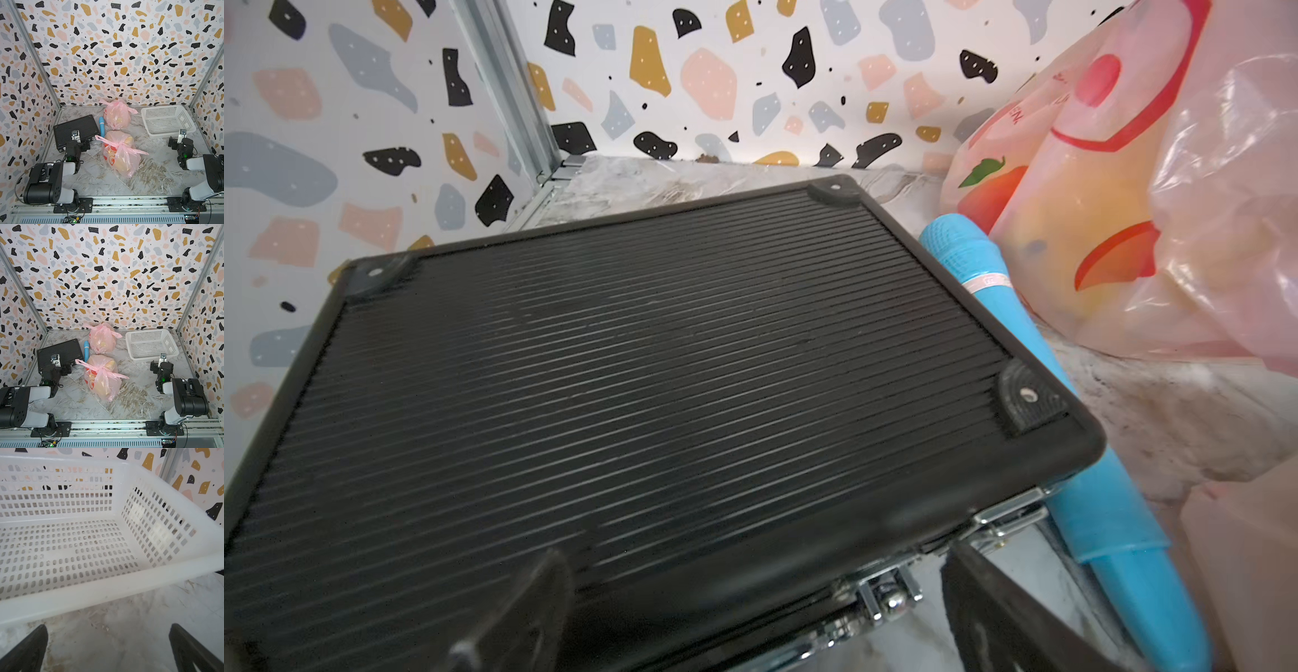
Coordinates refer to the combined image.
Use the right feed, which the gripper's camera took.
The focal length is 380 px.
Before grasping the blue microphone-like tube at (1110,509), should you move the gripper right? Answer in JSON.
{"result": true}

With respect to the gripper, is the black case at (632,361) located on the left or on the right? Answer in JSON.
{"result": "left"}

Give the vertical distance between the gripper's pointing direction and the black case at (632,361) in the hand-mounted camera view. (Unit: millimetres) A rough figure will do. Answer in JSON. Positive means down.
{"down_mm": -15}

